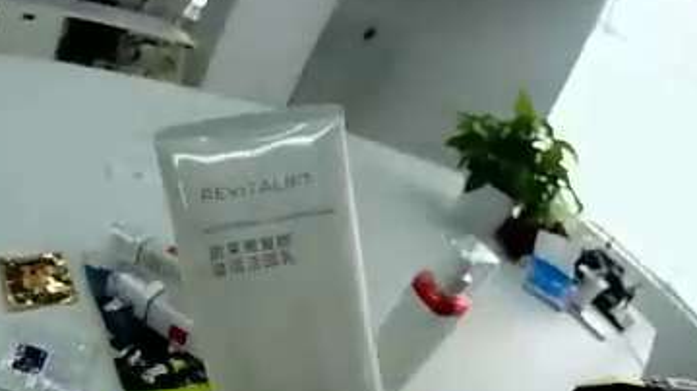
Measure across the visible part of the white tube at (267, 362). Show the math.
Physical span ≈ 4.1 cm
Edge pixels: (209, 371), (372, 348)
Span in the image = √((372 − 209)² + (371 − 348)²) = 165 px
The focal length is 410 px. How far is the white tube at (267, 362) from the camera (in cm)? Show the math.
Depth = focal length × physical span ÷ span in the image = 410 × 4.1 ÷ 165 = 10.2 cm
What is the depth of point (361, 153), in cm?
115.0
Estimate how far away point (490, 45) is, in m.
2.241
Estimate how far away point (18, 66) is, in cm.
69.0
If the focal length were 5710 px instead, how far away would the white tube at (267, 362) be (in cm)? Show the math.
Depth = focal length × physical span ÷ span in the image = 5710 × 4.1 ÷ 165 = 141.9 cm
